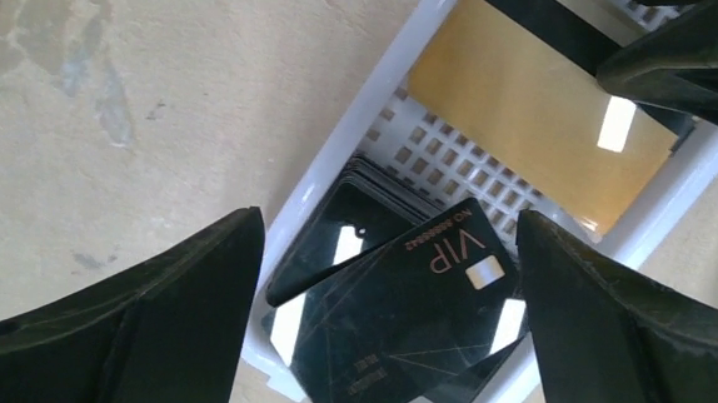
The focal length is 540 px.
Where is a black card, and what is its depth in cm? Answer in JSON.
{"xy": [398, 327], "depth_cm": 18.5}
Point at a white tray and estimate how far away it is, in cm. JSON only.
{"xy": [405, 134], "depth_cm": 20.6}
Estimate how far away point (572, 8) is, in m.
0.169
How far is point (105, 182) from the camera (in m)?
0.212
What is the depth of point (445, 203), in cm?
21.0
